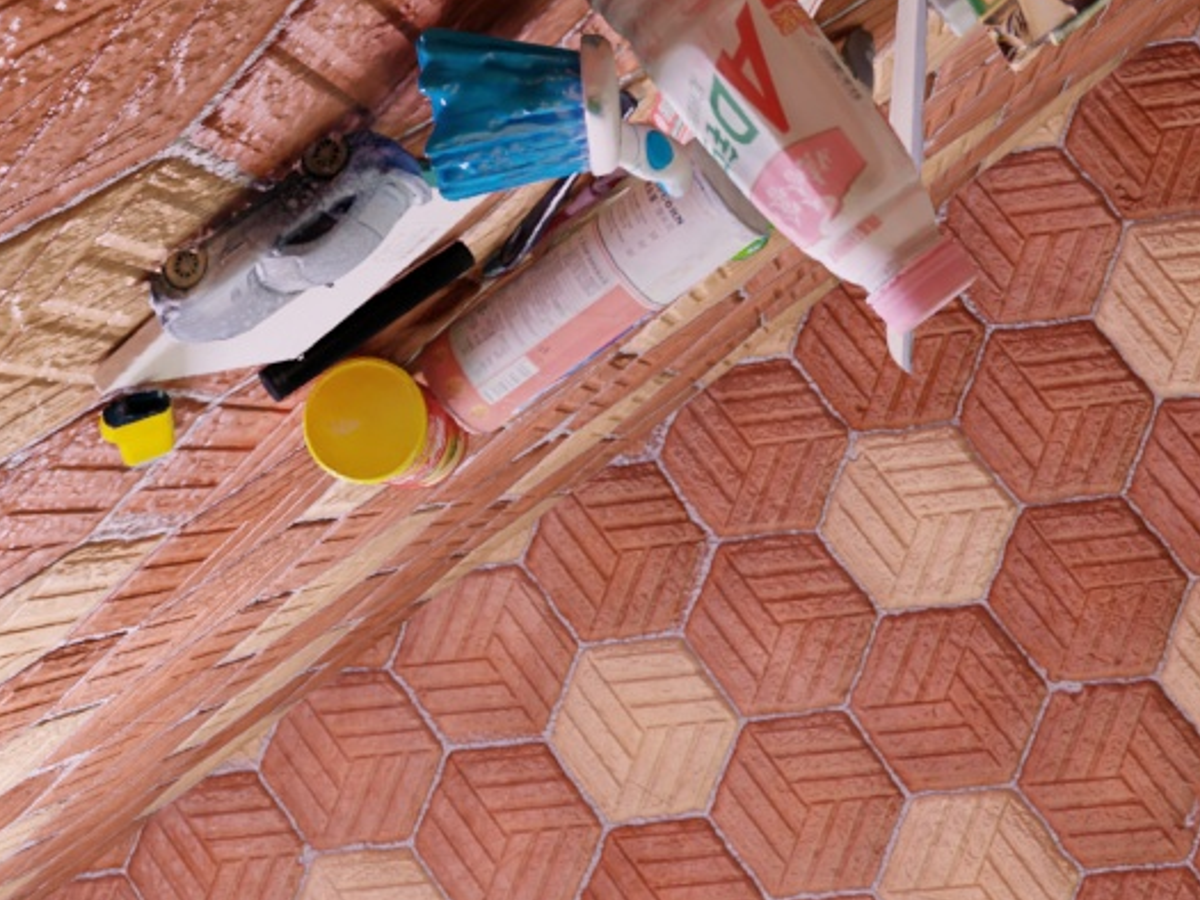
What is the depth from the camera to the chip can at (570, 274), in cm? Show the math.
Edges: (433, 396), (736, 186)
True span across the view ≈ 21.7 cm
Apparent span = √((736 - 433)² + (396 - 186)²) = 369 px
Focal length ≈ 2100 px
Distance = focal length × true span / apparent span = 2100 × 21.7 / 369 = 123.5 cm
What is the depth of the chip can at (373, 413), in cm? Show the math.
Edges: (301, 434), (466, 434)
True span across the view ≈ 10.1 cm
Apparent span = 466 - 301 = 165 px
Distance = focal length × true span / apparent span = 2100 × 10.1 / 165 = 128.5 cm
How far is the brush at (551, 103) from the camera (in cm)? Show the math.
Edges: (424, 153), (678, 153)
True span across the view ≈ 10.8 cm
Apparent span = 678 - 424 = 254 px
Distance = focal length × true span / apparent span = 2100 × 10.8 / 254 = 89.3 cm
